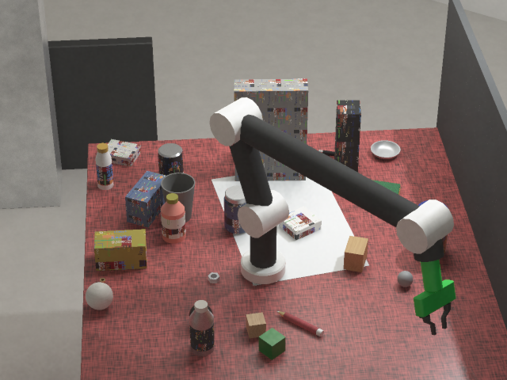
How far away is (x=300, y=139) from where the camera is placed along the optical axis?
11.639ft

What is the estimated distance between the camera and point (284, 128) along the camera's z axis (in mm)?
3525

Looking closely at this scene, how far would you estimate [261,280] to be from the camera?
128.76 inches

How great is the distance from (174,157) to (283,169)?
1.011 ft

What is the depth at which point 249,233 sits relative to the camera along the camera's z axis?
3210 mm

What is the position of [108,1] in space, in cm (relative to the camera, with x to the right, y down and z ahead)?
(-68.6, -88.7, 622.4)

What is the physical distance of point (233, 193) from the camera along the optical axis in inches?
133.65

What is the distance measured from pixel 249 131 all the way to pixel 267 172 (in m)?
0.548

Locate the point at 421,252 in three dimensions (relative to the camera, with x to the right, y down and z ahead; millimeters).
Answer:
(363, 134, 2846)

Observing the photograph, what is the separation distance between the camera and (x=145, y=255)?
3307 mm

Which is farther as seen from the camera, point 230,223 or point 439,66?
point 439,66

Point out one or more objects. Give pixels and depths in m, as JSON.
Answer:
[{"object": "box", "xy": [301, 223], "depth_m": 3.429}, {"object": "block", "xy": [272, 343], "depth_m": 3.050}]

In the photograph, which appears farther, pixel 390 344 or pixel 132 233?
pixel 132 233

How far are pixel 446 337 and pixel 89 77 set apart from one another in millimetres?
2206

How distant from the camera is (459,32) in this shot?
3.497m

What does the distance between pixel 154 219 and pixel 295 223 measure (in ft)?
1.232

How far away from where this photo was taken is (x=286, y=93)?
345.9 centimetres

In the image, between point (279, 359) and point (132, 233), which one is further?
point (132, 233)
